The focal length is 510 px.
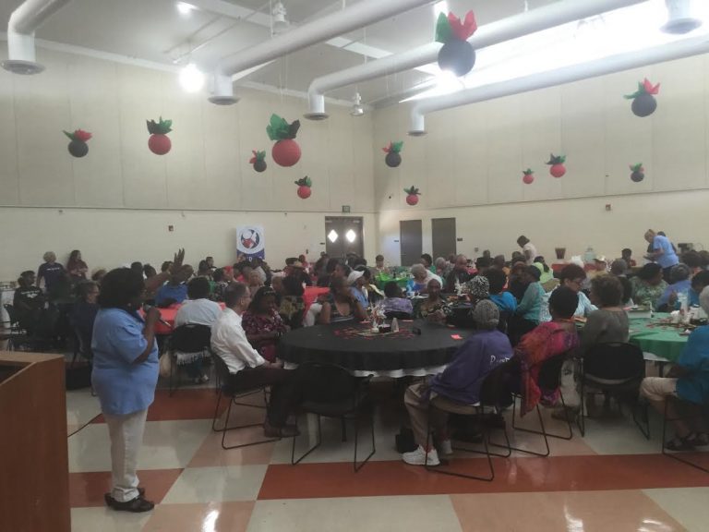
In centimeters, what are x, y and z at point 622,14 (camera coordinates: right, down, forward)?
(535, -502, 1014)

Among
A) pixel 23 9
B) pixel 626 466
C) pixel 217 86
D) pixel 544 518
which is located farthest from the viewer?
pixel 217 86

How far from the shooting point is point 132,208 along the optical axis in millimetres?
11211

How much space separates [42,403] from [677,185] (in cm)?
1232

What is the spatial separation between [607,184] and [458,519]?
10.9m

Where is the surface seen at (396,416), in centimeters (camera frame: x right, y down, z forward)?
(37, 131, 443)

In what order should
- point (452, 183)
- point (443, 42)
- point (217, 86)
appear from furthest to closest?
point (452, 183)
point (217, 86)
point (443, 42)

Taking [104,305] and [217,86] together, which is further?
[217,86]

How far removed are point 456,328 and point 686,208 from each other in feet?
29.8

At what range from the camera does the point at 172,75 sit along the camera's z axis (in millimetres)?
11820

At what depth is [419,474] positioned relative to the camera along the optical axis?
3373mm

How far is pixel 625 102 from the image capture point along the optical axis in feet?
37.7

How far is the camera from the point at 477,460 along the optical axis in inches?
141

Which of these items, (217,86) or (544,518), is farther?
(217,86)

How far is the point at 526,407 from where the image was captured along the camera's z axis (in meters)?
3.53

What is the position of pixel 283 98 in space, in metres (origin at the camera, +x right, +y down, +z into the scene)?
(-1.94, -4.60, 13.96)

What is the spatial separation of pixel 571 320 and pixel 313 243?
1121 cm

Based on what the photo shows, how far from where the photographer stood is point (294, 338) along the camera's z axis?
4176 mm

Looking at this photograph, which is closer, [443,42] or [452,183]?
[443,42]

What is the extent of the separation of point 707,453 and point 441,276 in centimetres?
587

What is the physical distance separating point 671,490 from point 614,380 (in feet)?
3.07

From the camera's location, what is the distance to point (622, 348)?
12.5 feet

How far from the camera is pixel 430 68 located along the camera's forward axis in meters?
12.5
